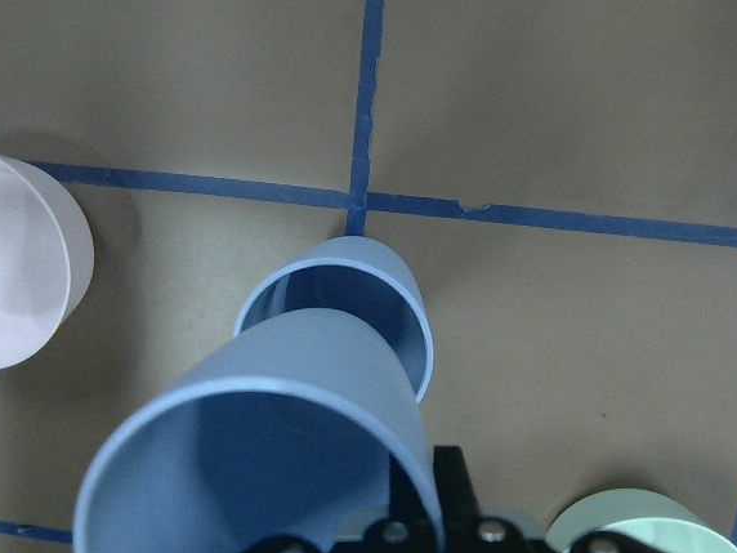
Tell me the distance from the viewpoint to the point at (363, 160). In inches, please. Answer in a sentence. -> The point at (363, 160) sits 12.5 in from the camera.
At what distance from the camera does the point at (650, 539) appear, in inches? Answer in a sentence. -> Measured from the camera, the point at (650, 539) is 13.9 in away.
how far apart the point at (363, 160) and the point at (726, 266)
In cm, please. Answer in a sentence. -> The distance from the point at (363, 160) to the point at (726, 266) is 20.0 cm.
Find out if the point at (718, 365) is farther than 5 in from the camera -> yes
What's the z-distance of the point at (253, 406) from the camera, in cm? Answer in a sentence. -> The camera sees the point at (253, 406) at a depth of 21.9 cm.
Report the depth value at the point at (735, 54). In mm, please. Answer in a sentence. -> Relative to the camera, the point at (735, 54) sits at a depth of 287 mm.
